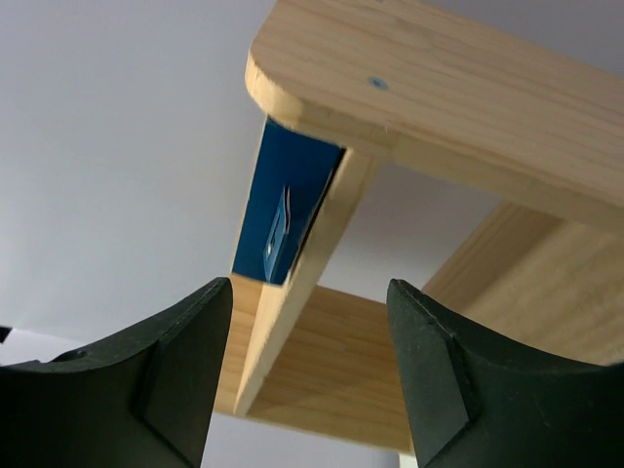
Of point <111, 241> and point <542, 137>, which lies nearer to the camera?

I'd say point <542, 137>.

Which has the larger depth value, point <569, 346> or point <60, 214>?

I think point <60, 214>.

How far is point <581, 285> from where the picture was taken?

Estimated at 283 mm.

